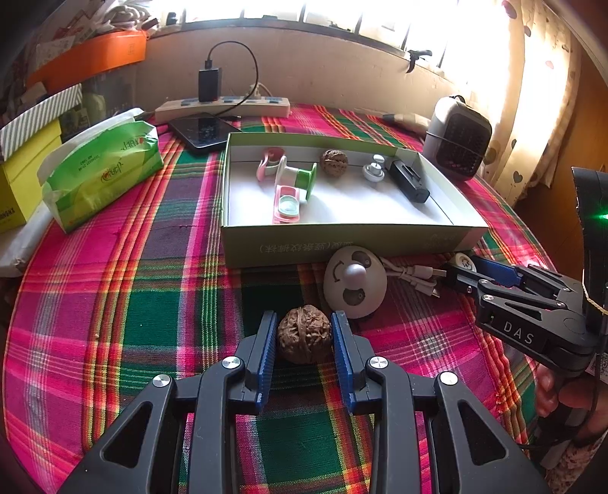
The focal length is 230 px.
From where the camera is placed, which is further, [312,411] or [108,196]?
[108,196]

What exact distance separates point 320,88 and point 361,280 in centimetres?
55.2

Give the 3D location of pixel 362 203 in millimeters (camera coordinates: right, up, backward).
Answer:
(57, 53, -217)

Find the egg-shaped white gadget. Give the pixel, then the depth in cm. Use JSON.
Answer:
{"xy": [355, 281], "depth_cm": 13.0}

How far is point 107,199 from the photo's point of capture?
15.8 cm

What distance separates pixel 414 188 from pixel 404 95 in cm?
49.4

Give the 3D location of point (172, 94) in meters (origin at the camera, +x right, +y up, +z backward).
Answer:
(-0.311, 0.387, -0.388)

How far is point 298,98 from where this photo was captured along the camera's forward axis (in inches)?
19.09

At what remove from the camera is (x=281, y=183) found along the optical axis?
183 millimetres

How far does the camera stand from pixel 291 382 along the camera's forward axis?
10.8 cm

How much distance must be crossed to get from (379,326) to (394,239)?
62 millimetres

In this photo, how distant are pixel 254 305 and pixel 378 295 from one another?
2.92 inches

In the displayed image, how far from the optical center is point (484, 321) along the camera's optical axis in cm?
9.8

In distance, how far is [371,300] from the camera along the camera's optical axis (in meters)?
0.133

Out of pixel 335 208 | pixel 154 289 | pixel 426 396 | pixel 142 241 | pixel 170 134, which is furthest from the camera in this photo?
pixel 170 134

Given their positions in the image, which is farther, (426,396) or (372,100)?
(372,100)

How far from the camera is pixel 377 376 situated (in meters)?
0.072

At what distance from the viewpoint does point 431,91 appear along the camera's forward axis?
48.2 centimetres
